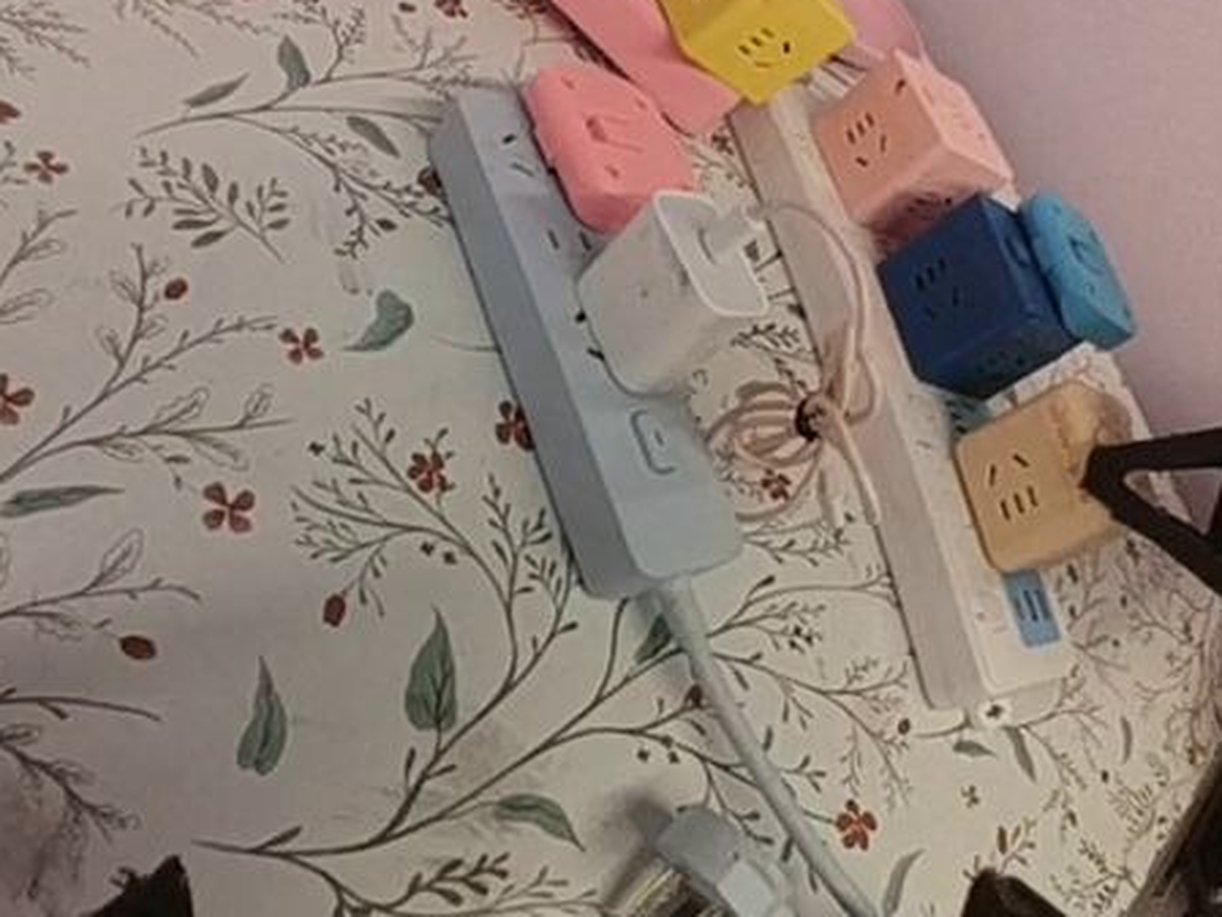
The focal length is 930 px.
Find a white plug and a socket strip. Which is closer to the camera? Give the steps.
White plug: at (665, 303), depth ≈ 24.3 cm
Socket strip: at (983, 629), depth ≈ 31.3 cm
Compare the depths: 24.3 < 31.3
Closer to the camera: white plug
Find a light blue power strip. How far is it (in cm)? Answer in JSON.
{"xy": [646, 515], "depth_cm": 25.1}
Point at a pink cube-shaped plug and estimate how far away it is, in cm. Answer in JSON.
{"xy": [904, 142], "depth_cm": 36.0}
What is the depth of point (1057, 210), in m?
0.341
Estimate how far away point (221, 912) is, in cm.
17.3
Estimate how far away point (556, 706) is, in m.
0.241
